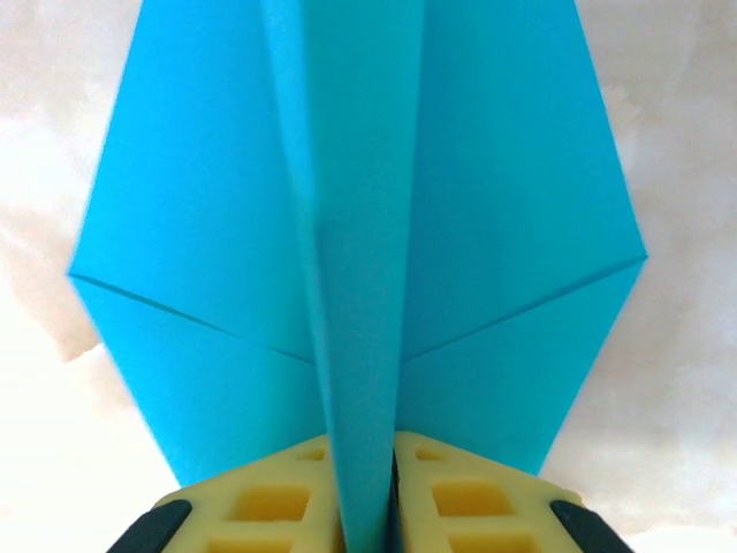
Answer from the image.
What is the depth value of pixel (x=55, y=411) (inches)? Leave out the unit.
3.8
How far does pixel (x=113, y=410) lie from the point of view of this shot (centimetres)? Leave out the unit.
9.7
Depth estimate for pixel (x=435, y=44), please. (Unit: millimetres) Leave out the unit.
81
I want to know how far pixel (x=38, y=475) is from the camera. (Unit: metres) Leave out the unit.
0.100
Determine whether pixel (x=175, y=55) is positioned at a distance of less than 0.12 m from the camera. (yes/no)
Yes.
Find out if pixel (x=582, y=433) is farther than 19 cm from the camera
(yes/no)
No.
